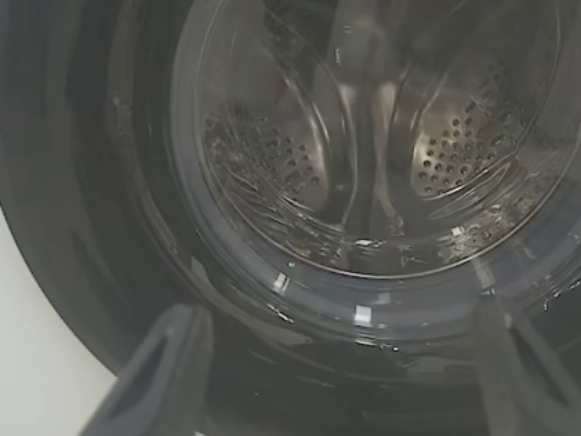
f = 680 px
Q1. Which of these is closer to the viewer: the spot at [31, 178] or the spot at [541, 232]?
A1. the spot at [31, 178]

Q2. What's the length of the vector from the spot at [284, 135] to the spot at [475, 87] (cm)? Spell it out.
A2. twelve centimetres

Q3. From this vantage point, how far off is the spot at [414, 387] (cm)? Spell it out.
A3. forty-five centimetres

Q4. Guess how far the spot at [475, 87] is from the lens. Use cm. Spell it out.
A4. forty-two centimetres

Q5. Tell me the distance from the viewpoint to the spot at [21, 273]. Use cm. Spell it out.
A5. forty-three centimetres

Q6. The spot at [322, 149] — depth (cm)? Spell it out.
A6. forty-three centimetres

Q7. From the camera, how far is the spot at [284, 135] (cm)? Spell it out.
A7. forty-three centimetres

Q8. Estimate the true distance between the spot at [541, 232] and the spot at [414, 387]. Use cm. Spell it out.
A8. thirteen centimetres

